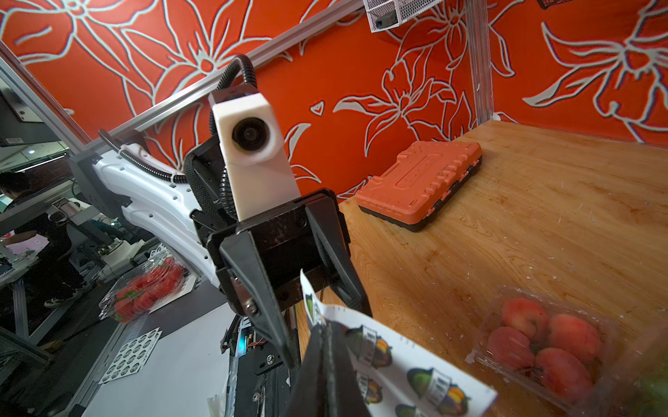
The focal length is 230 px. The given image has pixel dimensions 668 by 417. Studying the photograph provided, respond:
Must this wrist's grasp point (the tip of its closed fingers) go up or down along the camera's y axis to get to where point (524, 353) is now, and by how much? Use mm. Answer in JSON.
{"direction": "down", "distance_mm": 97}

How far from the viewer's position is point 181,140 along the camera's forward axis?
1.988 feet

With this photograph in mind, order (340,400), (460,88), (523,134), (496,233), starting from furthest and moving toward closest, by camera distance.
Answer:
(460,88), (523,134), (496,233), (340,400)

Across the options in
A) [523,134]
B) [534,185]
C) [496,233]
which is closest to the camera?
[496,233]

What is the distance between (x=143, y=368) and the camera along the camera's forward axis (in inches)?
20.73

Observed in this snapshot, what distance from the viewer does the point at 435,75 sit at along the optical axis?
27.25 inches

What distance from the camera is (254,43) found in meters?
0.561

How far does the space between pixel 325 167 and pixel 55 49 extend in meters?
0.644

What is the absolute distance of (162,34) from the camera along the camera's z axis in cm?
51.7

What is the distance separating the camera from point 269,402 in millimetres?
356

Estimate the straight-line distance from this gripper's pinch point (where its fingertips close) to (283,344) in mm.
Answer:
33

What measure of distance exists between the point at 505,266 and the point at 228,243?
1.340ft

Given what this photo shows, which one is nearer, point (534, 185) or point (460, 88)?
point (534, 185)

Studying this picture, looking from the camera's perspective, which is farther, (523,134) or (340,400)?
(523,134)

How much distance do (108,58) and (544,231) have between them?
2.987 ft

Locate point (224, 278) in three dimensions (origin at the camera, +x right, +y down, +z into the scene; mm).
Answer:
(-70, 48, 161)

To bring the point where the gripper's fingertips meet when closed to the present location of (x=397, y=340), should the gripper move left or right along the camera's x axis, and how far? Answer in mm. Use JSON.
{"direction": "right", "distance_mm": 27}

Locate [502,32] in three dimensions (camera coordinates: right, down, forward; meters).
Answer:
(0.456, -0.411, 0.602)

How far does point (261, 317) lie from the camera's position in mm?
132

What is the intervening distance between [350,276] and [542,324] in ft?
0.910

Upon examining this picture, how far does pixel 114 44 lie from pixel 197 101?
0.592 feet

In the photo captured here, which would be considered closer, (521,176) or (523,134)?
(521,176)

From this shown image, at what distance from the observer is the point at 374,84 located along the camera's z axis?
664 mm

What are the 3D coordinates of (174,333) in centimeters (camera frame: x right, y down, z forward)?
(-37.9, 30.1, 58.0)

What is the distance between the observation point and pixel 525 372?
0.792 ft

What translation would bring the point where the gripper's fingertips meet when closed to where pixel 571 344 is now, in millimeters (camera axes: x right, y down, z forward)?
(249, 84, 143)

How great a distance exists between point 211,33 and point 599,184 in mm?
819
